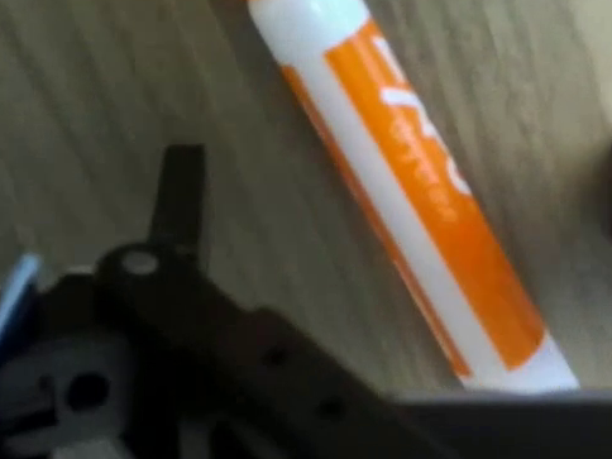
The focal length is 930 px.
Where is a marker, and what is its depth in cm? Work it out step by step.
Pixel: (383, 143)
Edges: (318, 134), (410, 84)
Size in the image = √((410 - 318)² + (134 - 84)²) = 105 px
True size ≈ 1.8 cm
Depth = focal length × true size / size in the image = 930 × 1.8 / 105 = 15.9 cm
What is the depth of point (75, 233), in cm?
18.0
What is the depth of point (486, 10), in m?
0.161
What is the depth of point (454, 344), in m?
0.168
